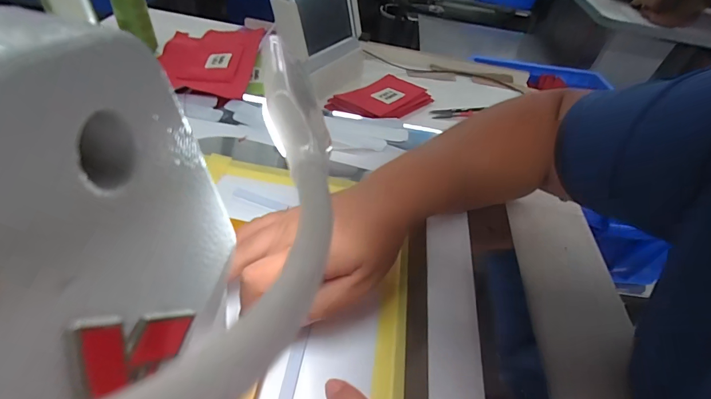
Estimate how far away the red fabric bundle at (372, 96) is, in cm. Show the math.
Edge pixels: (325, 107), (432, 99)
Real size ~ 17.5 cm
Apparent size = sqrt((432 - 325)**2 + (107 - 99)**2) = 107 px
Focal length ~ 360 px
Depth = focal length * real size / apparent size = 360 * 17.5 / 107 = 58.9 cm
